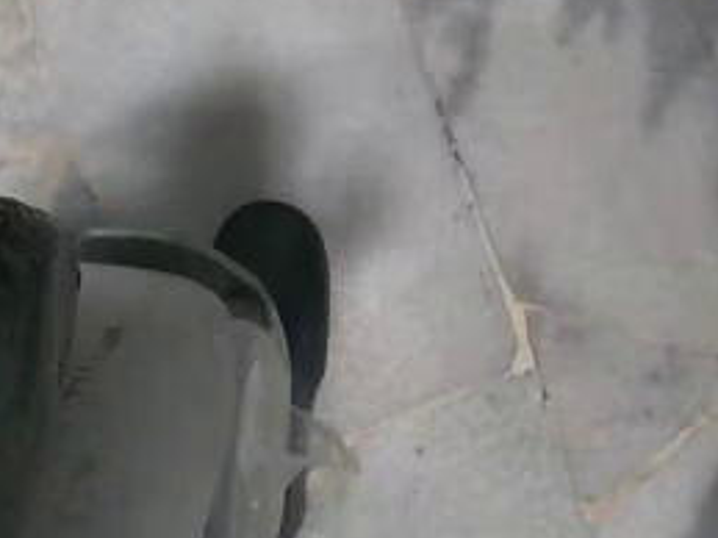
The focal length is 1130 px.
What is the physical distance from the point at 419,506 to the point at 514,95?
241 mm

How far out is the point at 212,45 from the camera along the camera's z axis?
25.19 inches

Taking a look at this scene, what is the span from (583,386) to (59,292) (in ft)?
1.905

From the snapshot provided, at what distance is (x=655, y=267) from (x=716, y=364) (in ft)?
0.219

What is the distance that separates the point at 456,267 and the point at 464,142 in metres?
0.072

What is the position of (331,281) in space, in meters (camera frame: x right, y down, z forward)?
(-0.017, 0.007, 0.646)

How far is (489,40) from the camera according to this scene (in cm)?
64.7

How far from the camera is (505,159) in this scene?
650 mm

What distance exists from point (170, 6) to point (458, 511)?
33.3 centimetres

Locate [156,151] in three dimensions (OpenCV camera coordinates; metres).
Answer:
(-0.117, -0.067, 0.641)

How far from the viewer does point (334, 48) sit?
643mm

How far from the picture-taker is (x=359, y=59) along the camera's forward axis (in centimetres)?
64.4

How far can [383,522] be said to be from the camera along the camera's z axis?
2.144ft

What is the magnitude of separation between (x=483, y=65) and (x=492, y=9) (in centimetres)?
3.3

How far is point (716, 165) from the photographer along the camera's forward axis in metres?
0.657

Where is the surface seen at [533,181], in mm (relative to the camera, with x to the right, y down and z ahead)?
(99, -50, 651)

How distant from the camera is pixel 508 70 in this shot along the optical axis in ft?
2.128

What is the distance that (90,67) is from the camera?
0.637m
